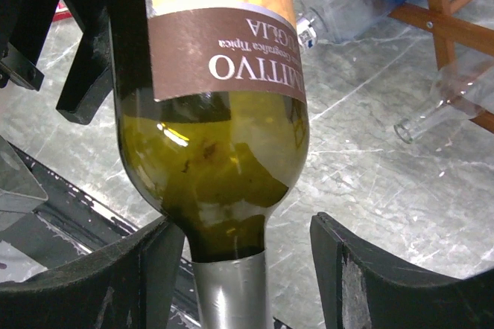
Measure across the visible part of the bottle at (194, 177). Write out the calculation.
Real span ≈ 6.1 cm
Endpoints: (133, 182), (301, 170)
Span in pixels = √((301 − 133)² + (182 − 170)²) = 168 px
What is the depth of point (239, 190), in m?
0.107
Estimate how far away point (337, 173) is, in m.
0.426
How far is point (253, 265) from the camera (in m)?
0.118
